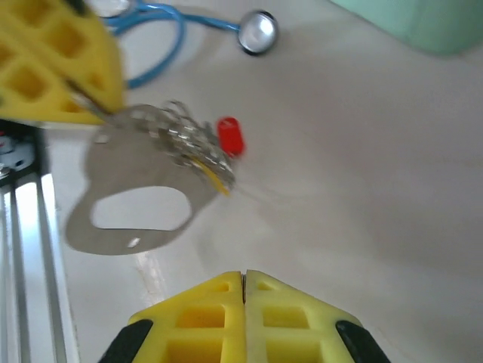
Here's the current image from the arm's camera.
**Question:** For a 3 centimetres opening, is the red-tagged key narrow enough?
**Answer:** Yes

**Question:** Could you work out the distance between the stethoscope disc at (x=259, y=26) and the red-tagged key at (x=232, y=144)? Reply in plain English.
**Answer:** Best guess: 14.7 centimetres.

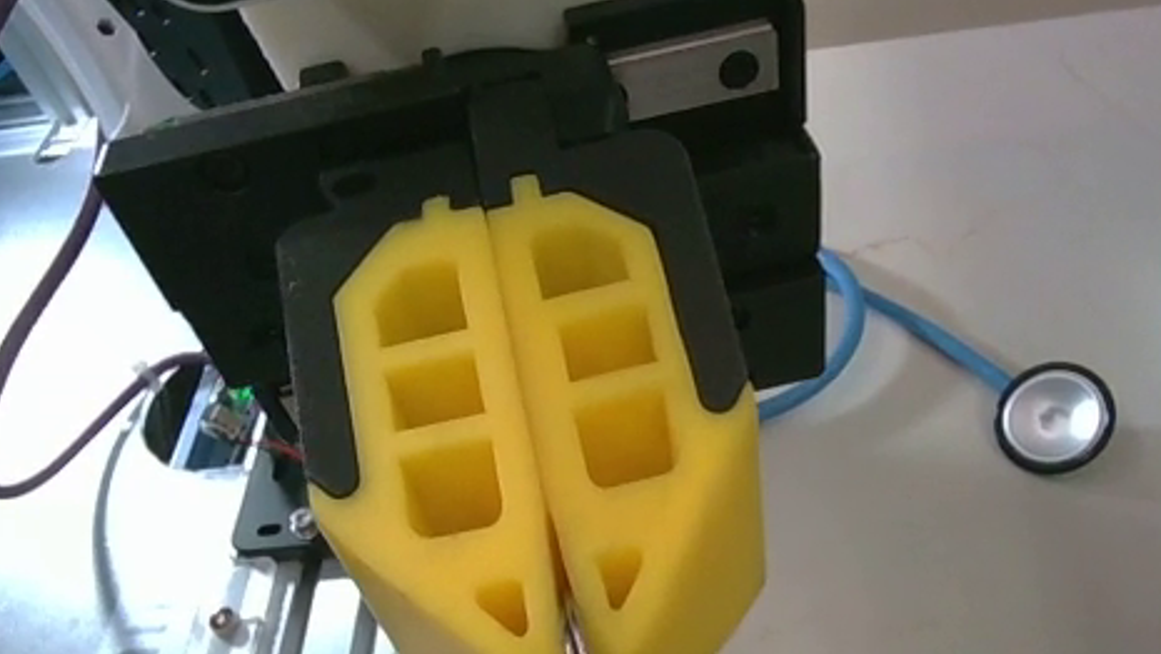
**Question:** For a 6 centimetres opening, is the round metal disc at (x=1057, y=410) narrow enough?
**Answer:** Yes

